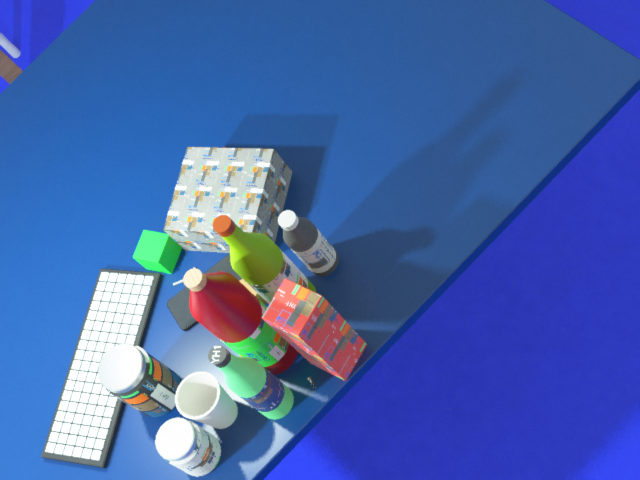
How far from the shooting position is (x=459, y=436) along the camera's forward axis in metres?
2.668

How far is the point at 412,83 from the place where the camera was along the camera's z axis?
2124 millimetres

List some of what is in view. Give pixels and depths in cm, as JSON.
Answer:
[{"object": "bottle", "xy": [308, 244], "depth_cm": 192.2}, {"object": "keyboard", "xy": [82, 391], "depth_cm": 207.9}]

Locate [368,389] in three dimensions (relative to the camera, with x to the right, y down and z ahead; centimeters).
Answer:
(11.5, 35.3, 279.7)

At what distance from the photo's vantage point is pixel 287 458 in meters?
2.796

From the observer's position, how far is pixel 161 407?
1.987m

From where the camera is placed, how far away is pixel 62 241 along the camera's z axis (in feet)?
7.410

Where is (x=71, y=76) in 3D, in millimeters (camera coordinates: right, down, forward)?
(-512, -337, 2437)

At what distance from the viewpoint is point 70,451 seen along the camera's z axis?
2.032 meters

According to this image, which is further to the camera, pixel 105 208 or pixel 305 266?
pixel 105 208

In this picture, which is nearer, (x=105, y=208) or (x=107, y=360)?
(x=107, y=360)

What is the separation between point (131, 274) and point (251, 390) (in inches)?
17.27

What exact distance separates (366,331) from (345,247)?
0.538 ft

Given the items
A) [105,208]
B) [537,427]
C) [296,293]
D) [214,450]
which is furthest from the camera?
[537,427]

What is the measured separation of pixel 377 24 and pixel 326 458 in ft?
3.510

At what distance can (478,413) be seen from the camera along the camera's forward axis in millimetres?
2675

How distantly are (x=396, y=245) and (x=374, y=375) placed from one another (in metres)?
0.870

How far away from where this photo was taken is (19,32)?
375.0 cm
